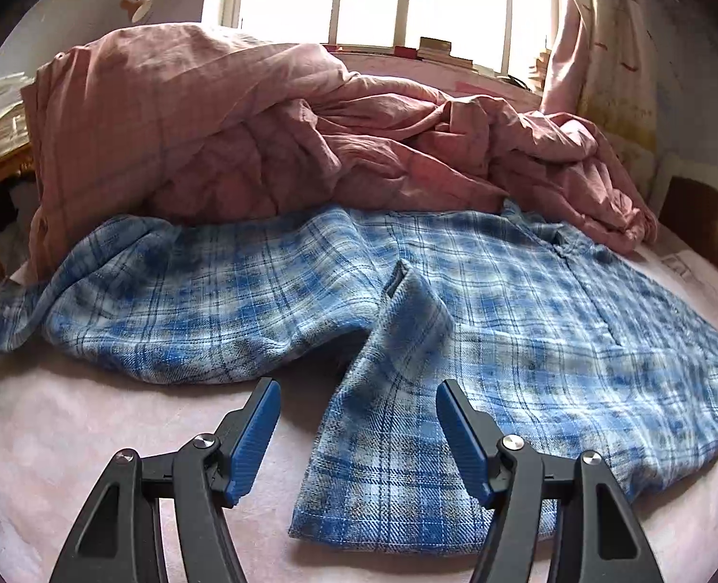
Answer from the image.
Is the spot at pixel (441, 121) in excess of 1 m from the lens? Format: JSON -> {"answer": false}
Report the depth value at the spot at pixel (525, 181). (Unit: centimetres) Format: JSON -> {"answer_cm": 48.7}
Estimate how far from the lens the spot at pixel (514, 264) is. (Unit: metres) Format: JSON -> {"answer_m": 0.317}
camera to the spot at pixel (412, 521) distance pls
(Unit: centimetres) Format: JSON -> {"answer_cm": 9.2}
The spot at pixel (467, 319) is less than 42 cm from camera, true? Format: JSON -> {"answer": true}
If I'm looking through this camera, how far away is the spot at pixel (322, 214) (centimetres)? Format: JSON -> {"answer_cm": 31.3}
